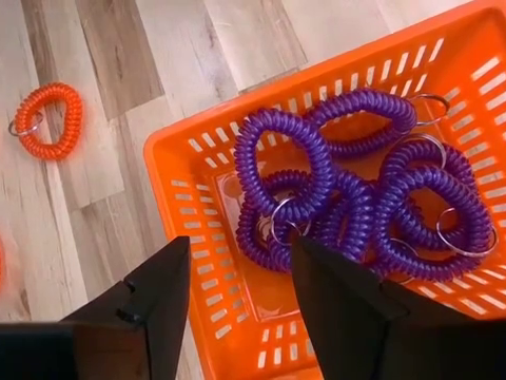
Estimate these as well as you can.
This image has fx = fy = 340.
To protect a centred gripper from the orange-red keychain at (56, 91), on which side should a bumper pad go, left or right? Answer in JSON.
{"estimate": "left"}
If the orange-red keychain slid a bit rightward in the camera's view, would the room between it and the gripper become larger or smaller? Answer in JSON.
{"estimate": "smaller"}
